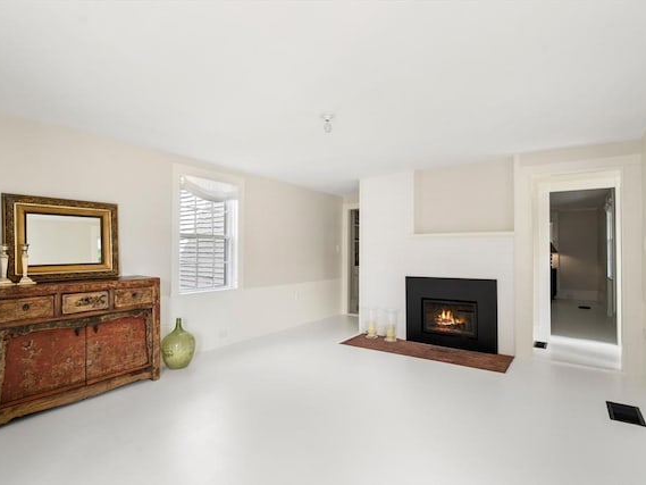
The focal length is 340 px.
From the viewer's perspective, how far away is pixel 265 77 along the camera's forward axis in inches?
86.4

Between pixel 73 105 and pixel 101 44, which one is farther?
pixel 73 105

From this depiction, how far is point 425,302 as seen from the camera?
15.1 feet

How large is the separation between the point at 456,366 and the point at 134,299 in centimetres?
329

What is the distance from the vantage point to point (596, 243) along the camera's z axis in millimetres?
8949

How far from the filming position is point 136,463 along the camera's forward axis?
2.00m

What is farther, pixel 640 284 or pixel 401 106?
pixel 640 284

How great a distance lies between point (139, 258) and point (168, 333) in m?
0.89

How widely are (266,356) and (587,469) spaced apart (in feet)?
9.87

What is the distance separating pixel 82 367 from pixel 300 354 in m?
2.10

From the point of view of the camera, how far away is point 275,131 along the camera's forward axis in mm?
3173

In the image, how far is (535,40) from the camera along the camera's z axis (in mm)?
1758

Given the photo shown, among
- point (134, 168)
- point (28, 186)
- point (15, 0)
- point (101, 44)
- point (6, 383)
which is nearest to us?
point (15, 0)

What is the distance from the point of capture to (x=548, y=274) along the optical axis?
183 inches

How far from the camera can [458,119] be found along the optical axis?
2879 mm

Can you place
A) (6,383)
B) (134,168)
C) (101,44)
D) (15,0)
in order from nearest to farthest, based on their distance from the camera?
(15,0)
(101,44)
(6,383)
(134,168)

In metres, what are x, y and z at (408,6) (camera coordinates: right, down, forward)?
(0.39, -1.06, 1.53)

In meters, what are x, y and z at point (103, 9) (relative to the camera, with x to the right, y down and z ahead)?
(-0.99, -1.06, 1.59)

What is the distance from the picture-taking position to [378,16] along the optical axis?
5.23 feet

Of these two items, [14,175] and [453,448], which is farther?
[14,175]

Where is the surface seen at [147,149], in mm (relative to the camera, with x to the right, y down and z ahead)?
(-1885, -1001, 3742)

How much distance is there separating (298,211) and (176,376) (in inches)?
123

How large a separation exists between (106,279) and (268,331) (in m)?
2.45
